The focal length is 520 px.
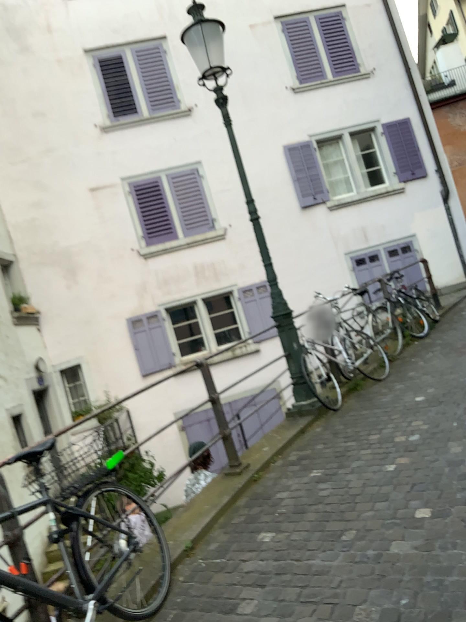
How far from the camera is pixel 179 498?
3916mm

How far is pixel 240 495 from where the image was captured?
372 centimetres

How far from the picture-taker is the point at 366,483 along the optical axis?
332cm

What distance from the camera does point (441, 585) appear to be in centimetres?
221

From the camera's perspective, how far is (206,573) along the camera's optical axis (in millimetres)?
2842

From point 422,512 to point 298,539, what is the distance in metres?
0.69

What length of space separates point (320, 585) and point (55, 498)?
1315 mm

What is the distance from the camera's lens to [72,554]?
2.36 meters

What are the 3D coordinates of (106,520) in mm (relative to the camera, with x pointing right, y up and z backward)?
(-657, -1089, -2693)

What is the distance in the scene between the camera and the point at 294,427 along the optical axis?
16.2 feet

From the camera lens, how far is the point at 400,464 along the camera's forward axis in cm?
346

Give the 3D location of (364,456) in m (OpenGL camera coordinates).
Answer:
(0.94, -1.07, -3.77)

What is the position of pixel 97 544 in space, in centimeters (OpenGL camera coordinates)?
(-68, -116, -257)

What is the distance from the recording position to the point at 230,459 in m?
4.24
